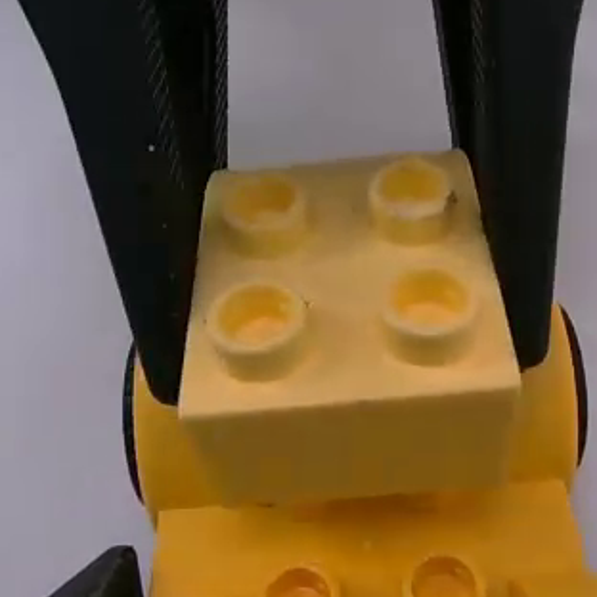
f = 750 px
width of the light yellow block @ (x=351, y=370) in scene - 33 millimetres.
